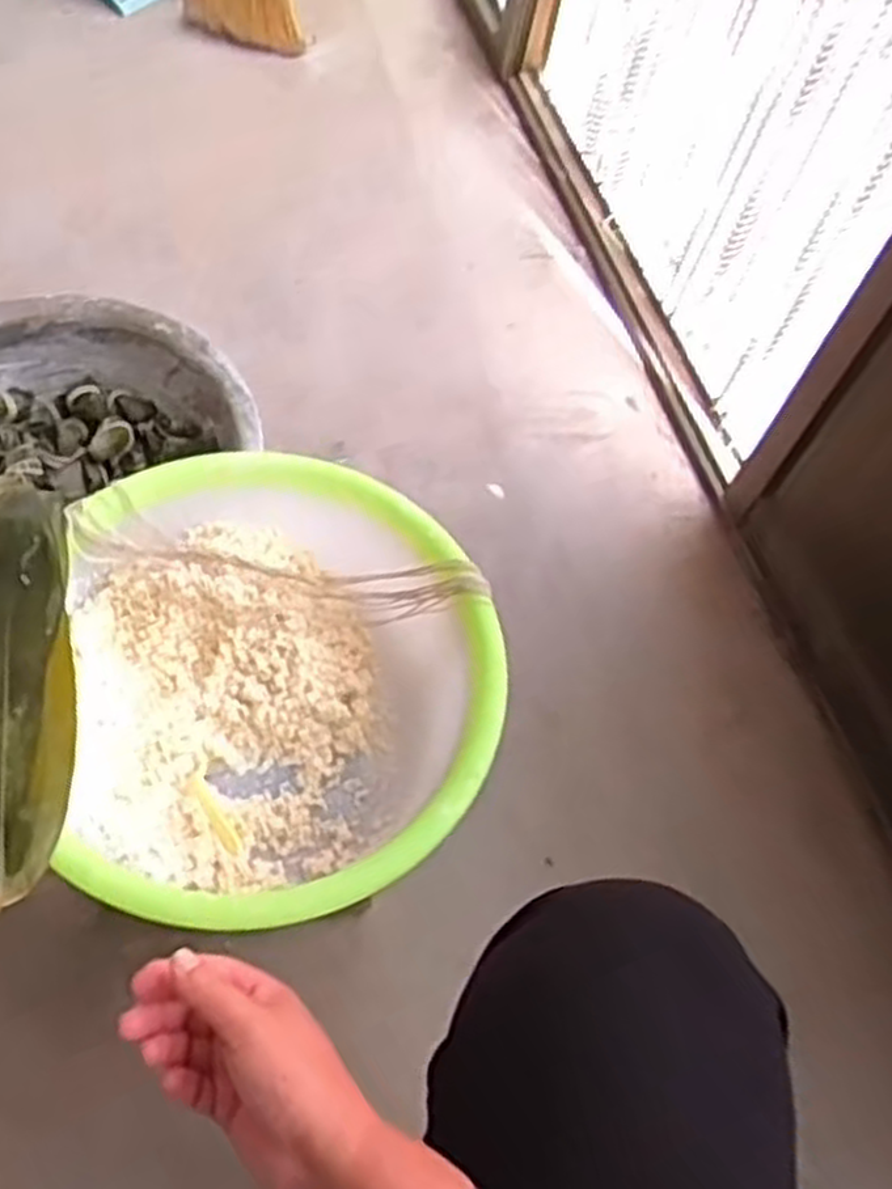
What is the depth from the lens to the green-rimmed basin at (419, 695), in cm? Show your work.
Edges: (272, 451), (272, 928)
Actual span parallel to the image plane ≈ 35.1 cm
Apparent span = 928 - 451 = 477 px
Focal length ≈ 990 px
Depth = focal length × actual span / apparent span = 990 × 35.1 / 477 = 72.8 cm
